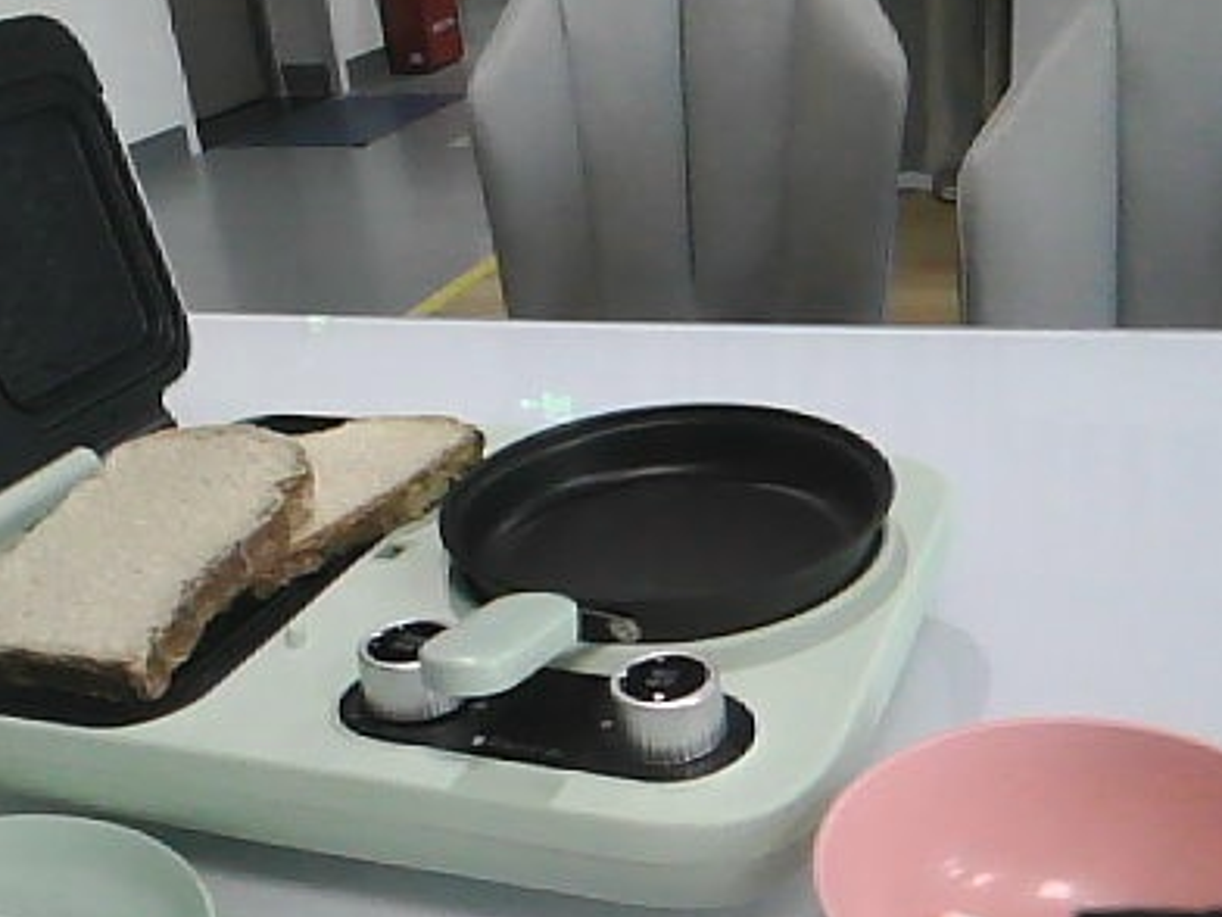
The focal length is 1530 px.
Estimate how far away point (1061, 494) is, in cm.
70.3
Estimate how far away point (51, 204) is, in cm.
64.7
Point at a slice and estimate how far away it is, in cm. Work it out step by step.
Position in the image: (101, 600)
Edges: (13, 682), (289, 438)
Span in pixels = sqrt((289 - 13)**2 + (682 - 438)**2) = 368 px
Real span ~ 13.5 cm
Distance = focal length * real span / span in pixels = 1530 * 13.5 / 368 = 56.1 cm
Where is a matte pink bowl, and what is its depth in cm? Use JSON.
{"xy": [1008, 821], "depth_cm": 43.4}
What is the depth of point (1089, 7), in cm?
124.2
